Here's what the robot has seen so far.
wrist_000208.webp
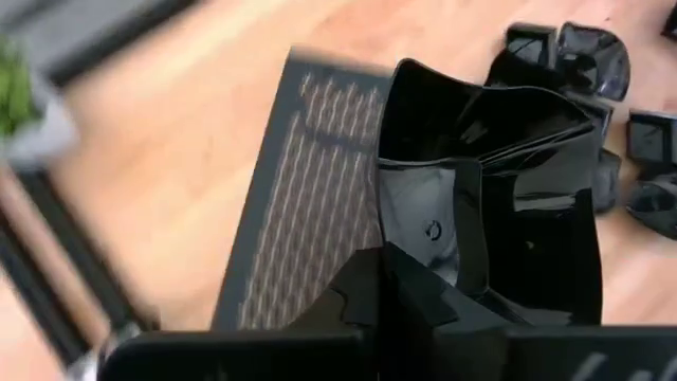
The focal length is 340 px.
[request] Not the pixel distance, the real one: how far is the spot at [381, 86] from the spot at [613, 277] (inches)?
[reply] 13.7
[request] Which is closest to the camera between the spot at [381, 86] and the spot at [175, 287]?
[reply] spot at [381, 86]
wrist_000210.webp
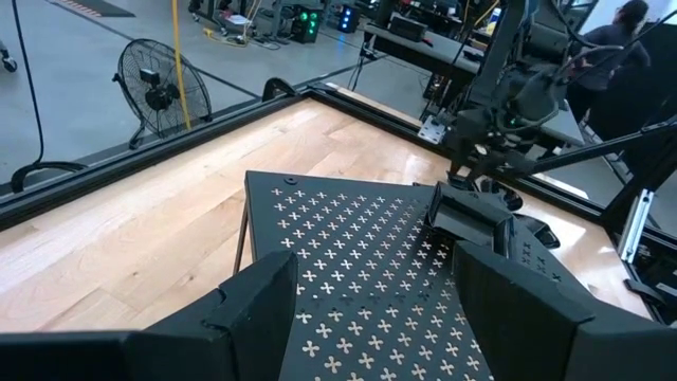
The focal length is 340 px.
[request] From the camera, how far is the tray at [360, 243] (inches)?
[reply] 8.5
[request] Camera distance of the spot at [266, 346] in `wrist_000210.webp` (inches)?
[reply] 3.0
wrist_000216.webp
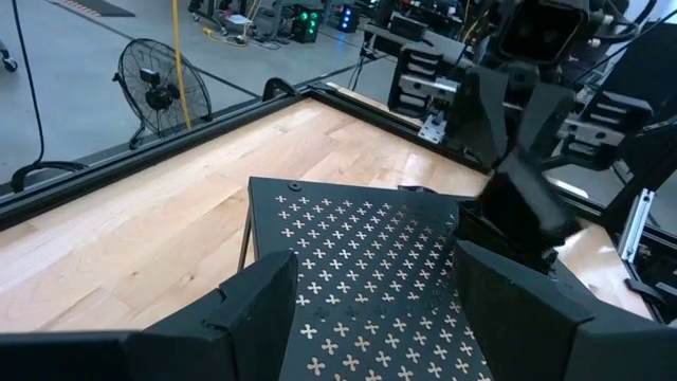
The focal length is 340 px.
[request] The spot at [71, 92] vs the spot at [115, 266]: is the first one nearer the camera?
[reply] No.
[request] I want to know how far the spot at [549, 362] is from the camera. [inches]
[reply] 2.5
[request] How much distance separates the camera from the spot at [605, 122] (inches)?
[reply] 10.0
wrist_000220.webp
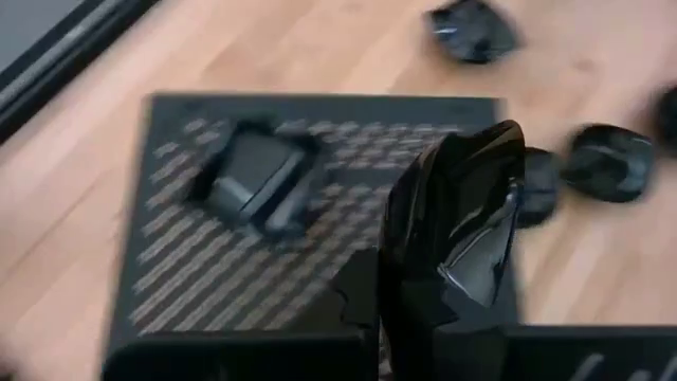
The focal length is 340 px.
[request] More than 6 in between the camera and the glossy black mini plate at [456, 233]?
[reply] No.
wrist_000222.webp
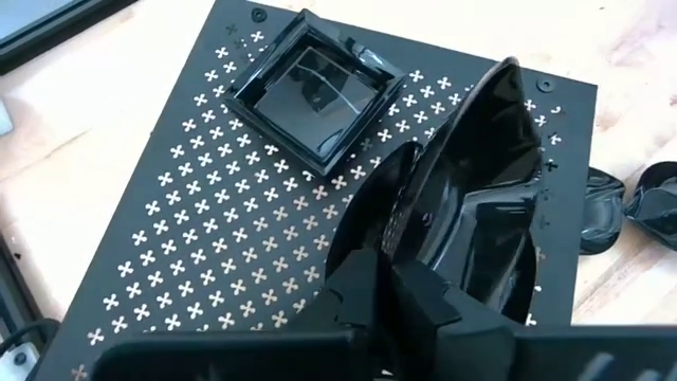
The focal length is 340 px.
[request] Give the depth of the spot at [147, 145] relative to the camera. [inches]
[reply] 7.3
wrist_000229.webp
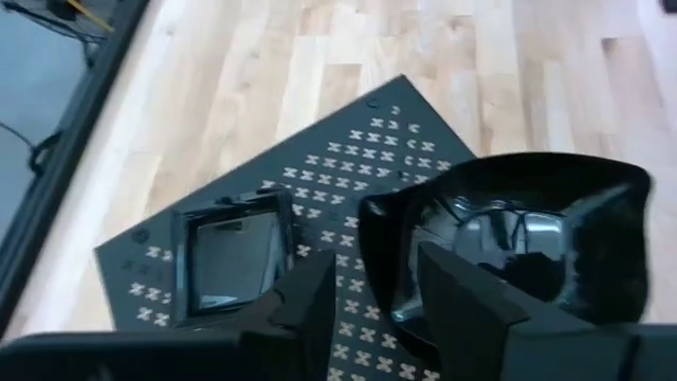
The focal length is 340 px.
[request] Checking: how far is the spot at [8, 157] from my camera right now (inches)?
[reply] 62.6
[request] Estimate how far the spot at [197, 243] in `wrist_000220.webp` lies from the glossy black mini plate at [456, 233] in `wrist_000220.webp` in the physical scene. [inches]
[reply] 6.2
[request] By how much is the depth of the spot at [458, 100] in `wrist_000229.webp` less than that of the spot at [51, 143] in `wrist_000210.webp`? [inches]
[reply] 53.1
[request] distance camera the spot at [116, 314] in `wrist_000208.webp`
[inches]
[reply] 13.6
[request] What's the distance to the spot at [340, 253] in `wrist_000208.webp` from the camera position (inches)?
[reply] 8.9
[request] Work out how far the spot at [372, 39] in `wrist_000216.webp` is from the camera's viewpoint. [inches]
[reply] 48.1
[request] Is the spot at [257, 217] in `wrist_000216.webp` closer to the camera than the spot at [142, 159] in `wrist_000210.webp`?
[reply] Yes.
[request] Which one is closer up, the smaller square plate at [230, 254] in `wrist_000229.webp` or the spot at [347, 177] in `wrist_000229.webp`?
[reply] smaller square plate at [230, 254] in `wrist_000229.webp`
